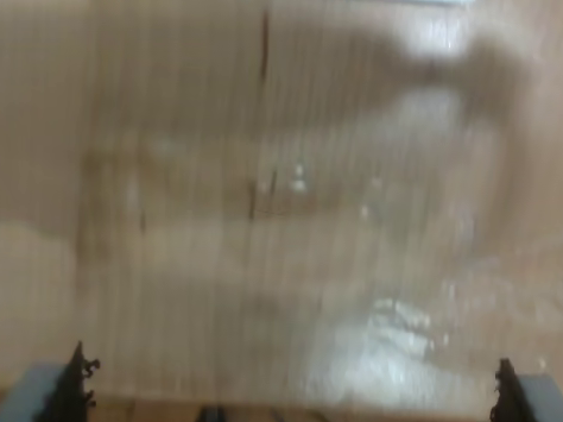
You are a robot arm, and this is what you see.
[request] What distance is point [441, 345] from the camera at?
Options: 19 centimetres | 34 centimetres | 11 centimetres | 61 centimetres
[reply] 19 centimetres
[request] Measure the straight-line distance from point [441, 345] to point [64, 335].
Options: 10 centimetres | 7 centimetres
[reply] 10 centimetres
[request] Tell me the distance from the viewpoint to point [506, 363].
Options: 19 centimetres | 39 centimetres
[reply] 19 centimetres
